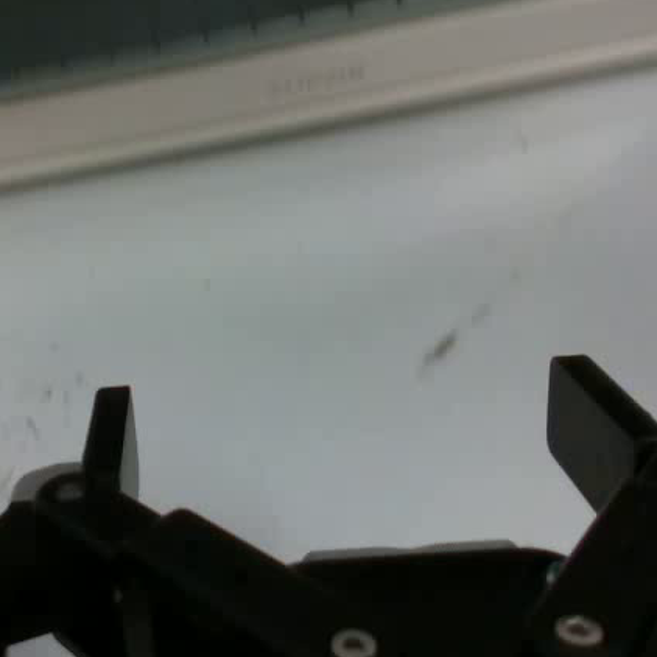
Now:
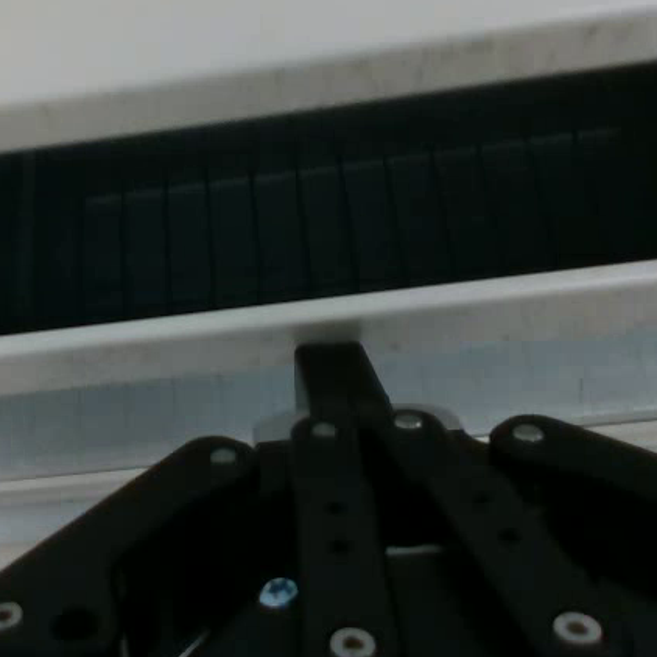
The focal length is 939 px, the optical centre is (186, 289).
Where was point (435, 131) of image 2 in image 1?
out of view
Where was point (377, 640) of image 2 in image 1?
on the gripper
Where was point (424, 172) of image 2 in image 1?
out of view
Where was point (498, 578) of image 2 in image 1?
on the gripper
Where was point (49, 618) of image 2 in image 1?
on the gripper
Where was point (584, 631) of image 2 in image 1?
on the gripper
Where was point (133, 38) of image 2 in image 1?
out of view
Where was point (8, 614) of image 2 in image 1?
on the gripper
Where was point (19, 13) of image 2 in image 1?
out of view
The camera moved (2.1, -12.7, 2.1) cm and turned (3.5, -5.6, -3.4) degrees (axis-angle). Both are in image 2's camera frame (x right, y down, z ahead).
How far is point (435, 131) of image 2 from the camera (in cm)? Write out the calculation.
In image 1: out of view, so can't triangulate
Depth ≈ 49.3 cm
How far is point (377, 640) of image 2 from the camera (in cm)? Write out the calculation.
In image 1: it moves with the camera, so can't triangulate
Depth ≈ 9.3 cm
